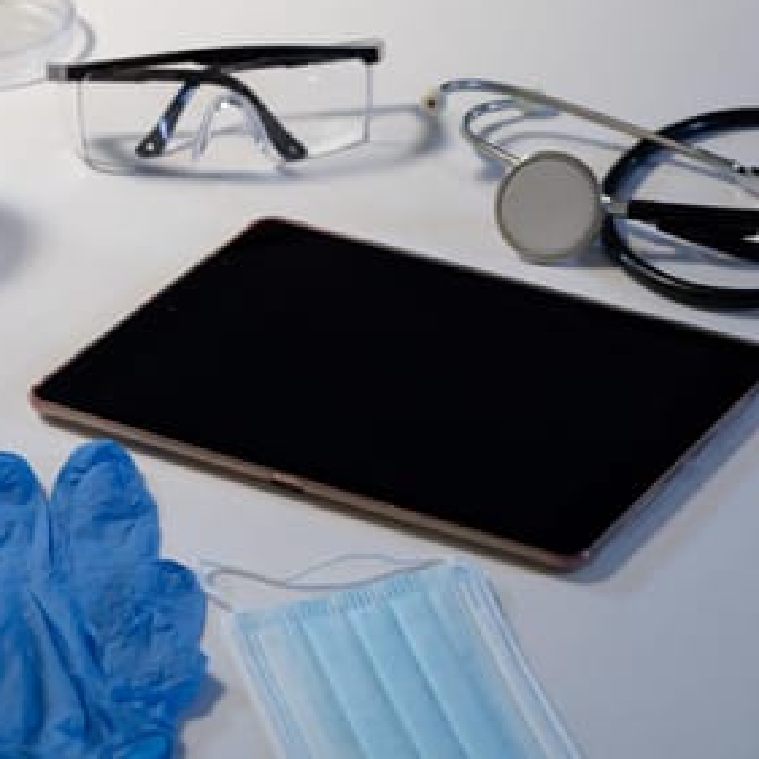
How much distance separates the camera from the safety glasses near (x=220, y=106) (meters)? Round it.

1.40 m

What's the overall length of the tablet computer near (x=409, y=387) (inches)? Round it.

9 in

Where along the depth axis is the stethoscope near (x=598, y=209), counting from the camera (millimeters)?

1316 mm

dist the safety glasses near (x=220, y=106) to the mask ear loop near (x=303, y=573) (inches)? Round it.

12 in

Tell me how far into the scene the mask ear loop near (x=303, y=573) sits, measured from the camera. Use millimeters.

1167 mm

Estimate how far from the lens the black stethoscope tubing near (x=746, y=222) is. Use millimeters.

1310 mm

